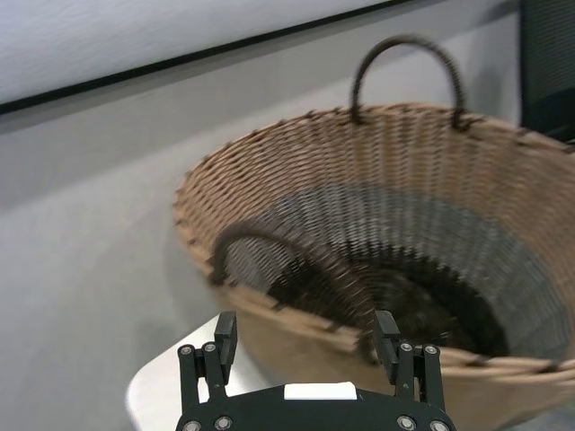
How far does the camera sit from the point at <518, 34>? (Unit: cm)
Around 92.6cm.
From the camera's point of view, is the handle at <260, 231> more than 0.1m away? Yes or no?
Yes.
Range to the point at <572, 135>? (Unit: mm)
Around 1112mm.
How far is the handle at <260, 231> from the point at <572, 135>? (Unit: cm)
Around 132.9cm.
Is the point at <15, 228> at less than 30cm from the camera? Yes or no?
No.
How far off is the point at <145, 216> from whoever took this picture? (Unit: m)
Around 0.583m.
